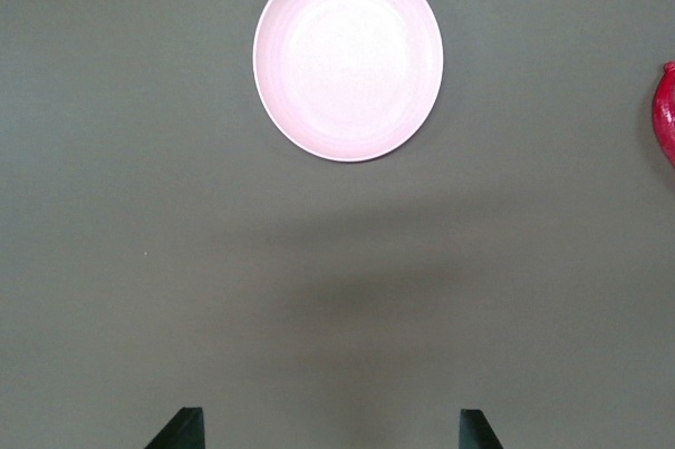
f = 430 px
<question>What up/down adjustment of the end effector, in its own frame, centers it on the pink plate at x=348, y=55 in cm? Don't use digits.</question>
<answer>Twenty-five centimetres up</answer>
<question>How far does the hand need to go straight ahead to be even with the pink plate in cm? Don't use digits.</question>
<answer>Thirty-two centimetres</answer>
